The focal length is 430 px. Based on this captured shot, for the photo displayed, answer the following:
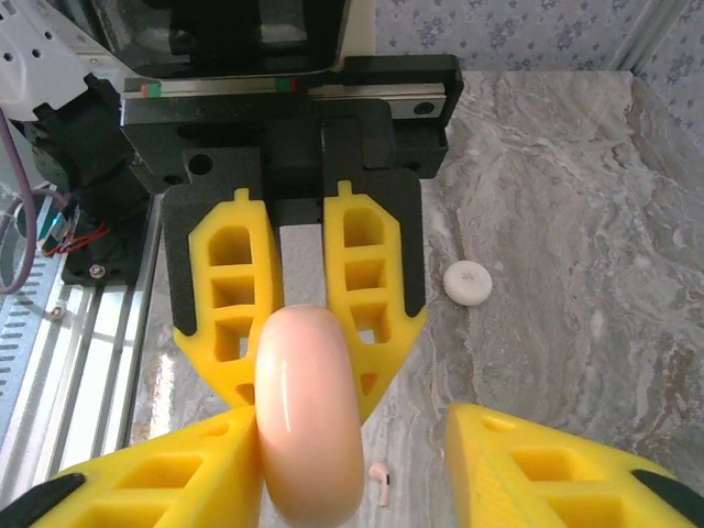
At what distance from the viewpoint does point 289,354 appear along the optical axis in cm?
8.7

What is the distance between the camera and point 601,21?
0.682m

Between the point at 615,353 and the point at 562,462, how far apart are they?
1.388ft

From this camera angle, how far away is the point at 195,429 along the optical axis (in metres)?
0.080

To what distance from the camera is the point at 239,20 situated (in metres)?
0.068

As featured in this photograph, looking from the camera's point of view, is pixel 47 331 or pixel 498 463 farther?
pixel 47 331

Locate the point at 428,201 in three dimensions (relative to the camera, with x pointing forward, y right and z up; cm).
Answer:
(51.6, 9.0, 7.5)

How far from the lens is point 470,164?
55.5 centimetres

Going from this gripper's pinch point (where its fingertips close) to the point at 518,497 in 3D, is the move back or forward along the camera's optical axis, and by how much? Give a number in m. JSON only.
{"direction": "back", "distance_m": 0.036}

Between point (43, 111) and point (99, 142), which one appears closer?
point (43, 111)

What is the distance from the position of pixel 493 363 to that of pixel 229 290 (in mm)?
352

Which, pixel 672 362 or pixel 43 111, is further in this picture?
pixel 672 362

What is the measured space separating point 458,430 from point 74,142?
39.2cm

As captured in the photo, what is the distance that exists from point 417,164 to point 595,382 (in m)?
0.365

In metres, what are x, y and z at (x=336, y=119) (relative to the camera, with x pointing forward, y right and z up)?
(0.114, -0.005, 0.039)

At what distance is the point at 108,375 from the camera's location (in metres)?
0.379

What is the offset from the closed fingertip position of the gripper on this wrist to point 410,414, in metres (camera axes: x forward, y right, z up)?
(0.286, 0.050, -0.097)

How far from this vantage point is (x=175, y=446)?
0.073 metres

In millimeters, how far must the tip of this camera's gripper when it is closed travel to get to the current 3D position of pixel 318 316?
26

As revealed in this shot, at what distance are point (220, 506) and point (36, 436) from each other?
386mm

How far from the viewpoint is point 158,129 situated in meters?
0.111

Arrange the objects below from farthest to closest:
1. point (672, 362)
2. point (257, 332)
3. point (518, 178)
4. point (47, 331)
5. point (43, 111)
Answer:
1. point (518, 178)
2. point (672, 362)
3. point (47, 331)
4. point (43, 111)
5. point (257, 332)

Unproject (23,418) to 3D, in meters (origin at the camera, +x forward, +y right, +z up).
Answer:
(0.355, -0.275, -0.129)

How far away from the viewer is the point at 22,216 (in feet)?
1.531

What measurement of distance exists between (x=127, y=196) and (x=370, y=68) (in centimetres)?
39.3

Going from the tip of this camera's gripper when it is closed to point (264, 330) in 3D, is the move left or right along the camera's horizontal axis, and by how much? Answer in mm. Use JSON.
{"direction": "left", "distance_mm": 21}

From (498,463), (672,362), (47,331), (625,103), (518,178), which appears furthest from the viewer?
(625,103)
